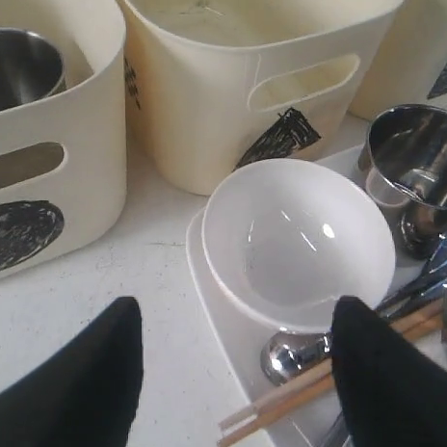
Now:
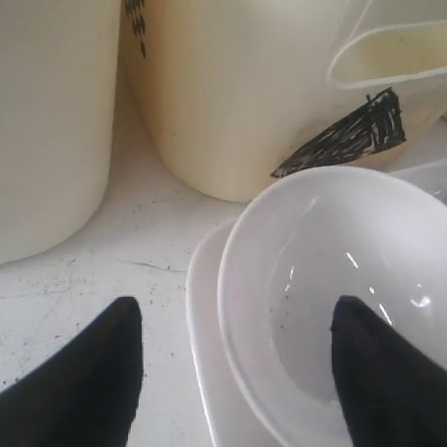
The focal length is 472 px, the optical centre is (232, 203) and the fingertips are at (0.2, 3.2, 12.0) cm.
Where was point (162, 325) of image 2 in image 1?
[175, 278]
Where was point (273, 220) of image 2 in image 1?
[230, 197]
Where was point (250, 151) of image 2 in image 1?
[214, 159]
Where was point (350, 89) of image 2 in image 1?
[265, 112]
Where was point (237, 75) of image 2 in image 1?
[196, 114]
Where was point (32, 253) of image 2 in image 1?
[85, 244]
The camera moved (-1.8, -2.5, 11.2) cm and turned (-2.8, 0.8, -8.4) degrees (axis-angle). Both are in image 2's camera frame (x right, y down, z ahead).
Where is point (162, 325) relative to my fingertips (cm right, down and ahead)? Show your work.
Same point in image 1: (175, 278)
Lens distortion: small
Corrected for the turn = (175, 278) rotated by (2.8, -0.8, 8.4) degrees = (160, 245)
Disparity in y = 245 − 325 = -80 px
Pixels from centre = 245 − 203 = 42 px
Depth = (focal length × move down − pixels from centre × move ahead) / disparity = (472 × (-2.5) − 42 × 11.2) / (-80) = (-1180 − 470.4) / (-80) = -1650.4 / (-80) = 20.6 cm
Right of the camera = (x − centre x) × depth / focal length = (162 − 232) × 20.6 / 472 = -3.1 cm
Down from the camera = (y − centre y) × depth / focal length = (325 − 203) × 20.6 / 472 = 5.3 cm
Offset = (right, down, depth) − fingertips = (-3.1, 5.3, 20.6) − (0.2, 3.2, 12.0) = (-3.3, 2.1, 8.6) cm
Would closing now pinch that exact spot? no
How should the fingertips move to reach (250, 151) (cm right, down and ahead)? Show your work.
Same point in image 1: (214, 159)
Lens distortion: small
Corrected for the turn = (214, 159) rotated by (2.8, -0.8, 8.4) degrees = (216, 133)
Disparity in x = 216 − 250 = -34 px
Pixels from centre = 216 − 232 = -16 px
Depth = (focal length × move right − pixels from centre × move ahead) / disparity = (472 × (-1.8) − (-16) × 11.2) / (-34) = (-849.6 − (-179.2)) / (-34) = -670.4 / (-34) = 19.7 cm
Right of the camera = (x − centre x) × depth / focal length = (250 − 232) × 19.7 / 472 = 0.8 cm
Down from the camera = (y − centre y) × depth / focal length = (151 − 203) × 19.7 / 472 = -2.2 cm
Offset = (right, down, depth) − fingertips = (0.8, -2.2, 19.7) − (0.2, 3.2, 12.0) = (0.6, -5.4, 7.7) cm
Would closing now pinch that exact spot? no
